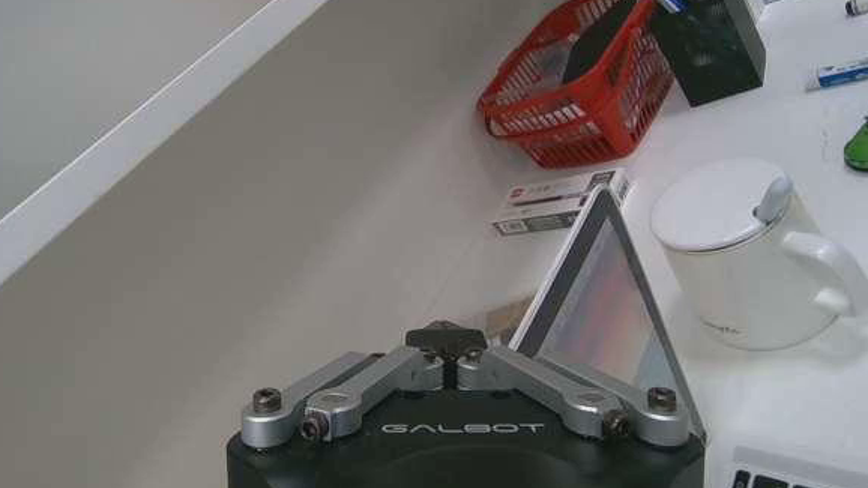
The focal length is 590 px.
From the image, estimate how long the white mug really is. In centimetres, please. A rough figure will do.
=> Roughly 12 cm at its longest.
